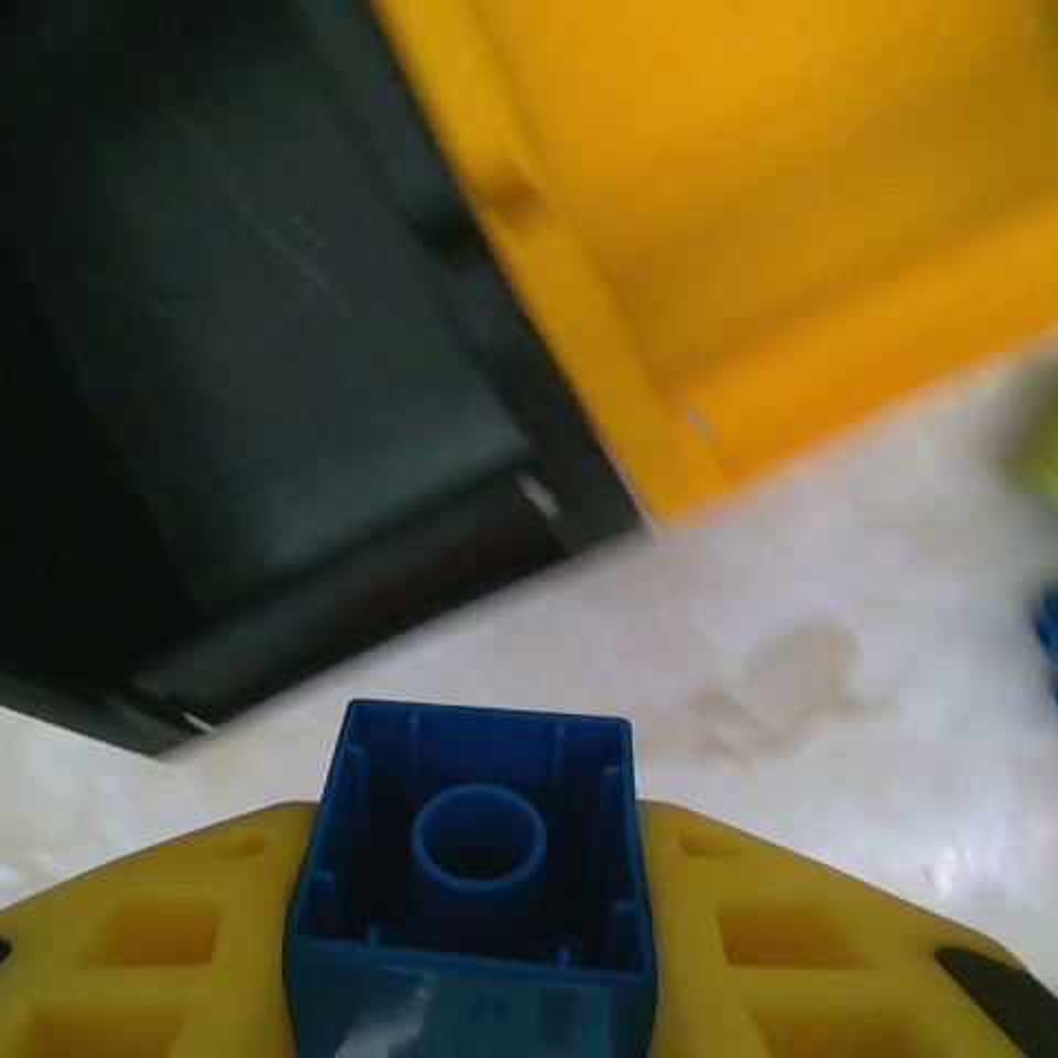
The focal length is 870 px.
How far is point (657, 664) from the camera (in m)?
0.202
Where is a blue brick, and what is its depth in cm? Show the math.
Location: (468, 915)
Edges: (300, 879), (644, 879)
Span in pixels = 644 − 300 = 344 px
Real span ≈ 2.8 cm
Distance = focal length × real span / span in pixels = 870 × 2.8 / 344 = 7.1 cm
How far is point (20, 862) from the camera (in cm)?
24.4
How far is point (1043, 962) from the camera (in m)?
0.195
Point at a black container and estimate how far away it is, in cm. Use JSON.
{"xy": [175, 395], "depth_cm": 21.2}
